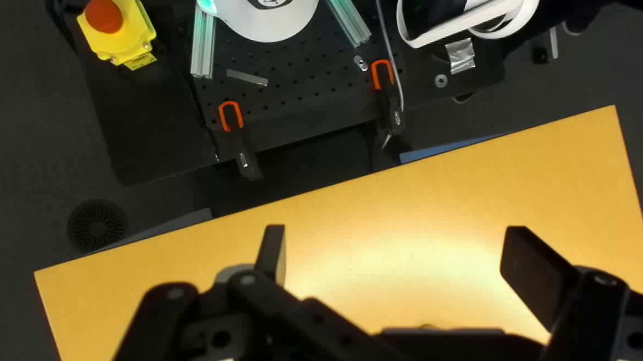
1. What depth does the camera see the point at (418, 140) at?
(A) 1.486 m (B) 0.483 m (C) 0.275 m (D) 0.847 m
(A)
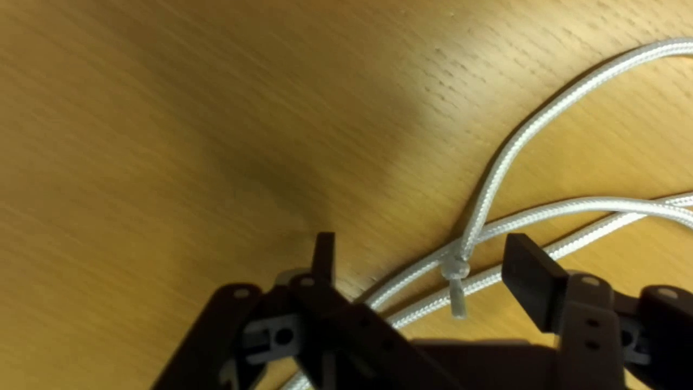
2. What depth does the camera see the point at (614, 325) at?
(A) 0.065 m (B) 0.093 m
(B)
